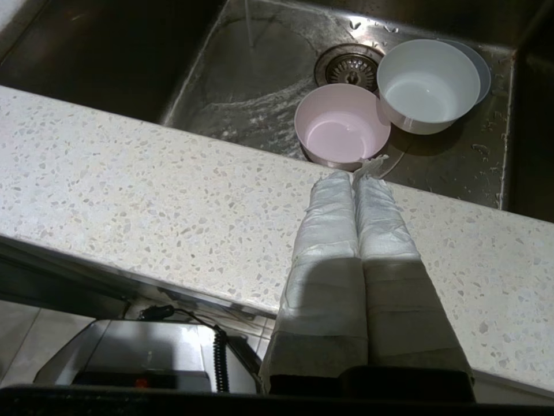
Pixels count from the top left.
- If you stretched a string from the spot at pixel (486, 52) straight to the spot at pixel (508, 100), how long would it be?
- 8.5 centimetres
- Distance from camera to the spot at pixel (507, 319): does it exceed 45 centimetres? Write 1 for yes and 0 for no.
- 0
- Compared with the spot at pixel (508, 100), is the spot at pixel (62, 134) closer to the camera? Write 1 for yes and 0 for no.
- 1
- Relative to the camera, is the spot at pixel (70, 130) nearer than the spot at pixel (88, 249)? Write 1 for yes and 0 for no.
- 0
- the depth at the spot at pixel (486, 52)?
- 51.2 centimetres
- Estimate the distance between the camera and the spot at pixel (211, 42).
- 56.7 centimetres
